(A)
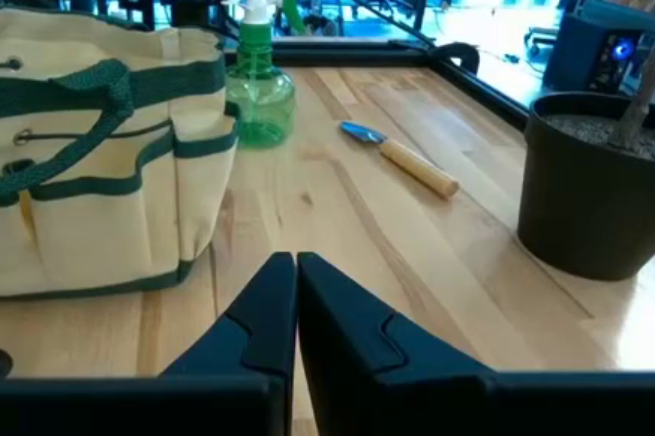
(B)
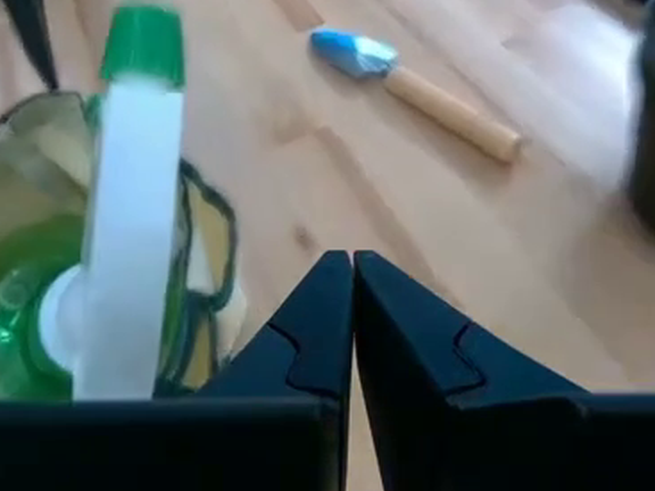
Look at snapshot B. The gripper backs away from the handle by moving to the left.
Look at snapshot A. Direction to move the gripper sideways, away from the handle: left.
